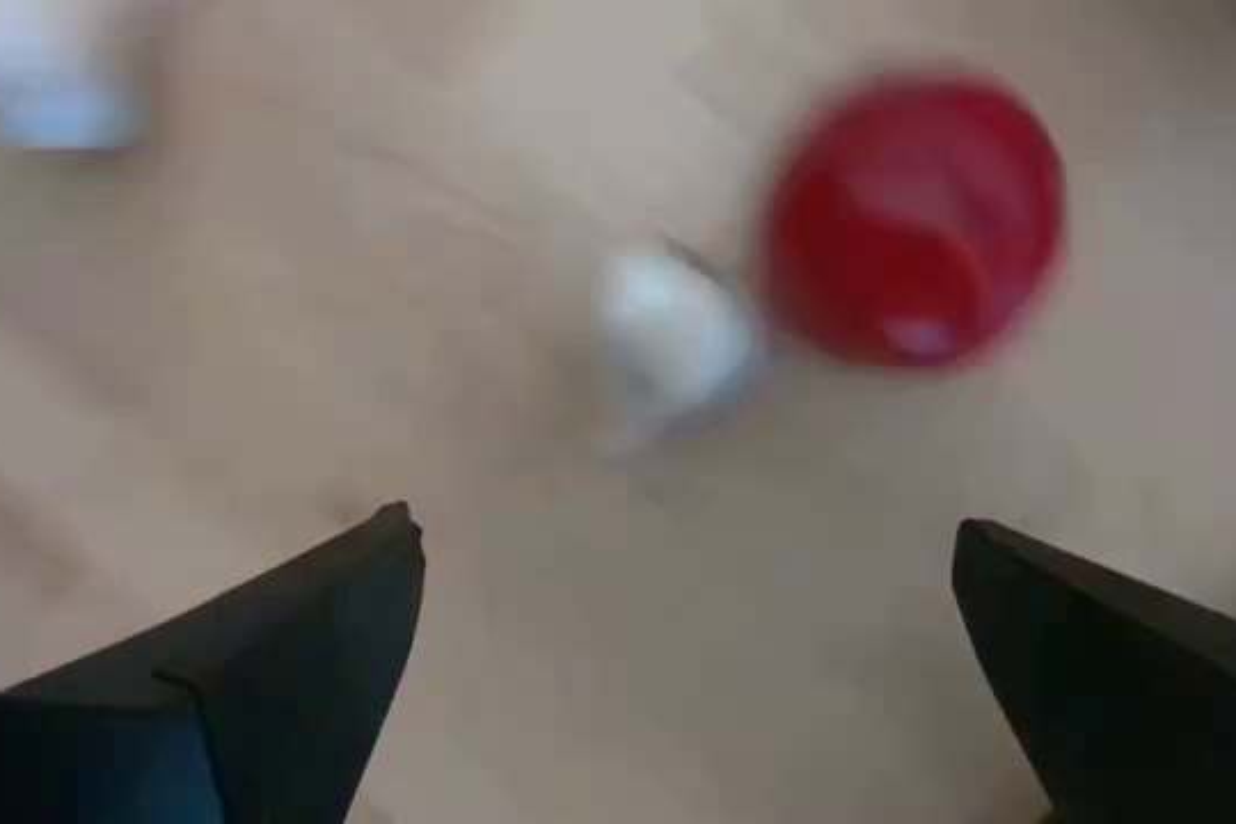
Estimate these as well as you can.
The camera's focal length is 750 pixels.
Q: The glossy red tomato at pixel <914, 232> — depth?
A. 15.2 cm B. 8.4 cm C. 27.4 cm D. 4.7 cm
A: A
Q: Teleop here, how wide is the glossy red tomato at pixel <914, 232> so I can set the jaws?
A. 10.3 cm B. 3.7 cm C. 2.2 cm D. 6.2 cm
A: D
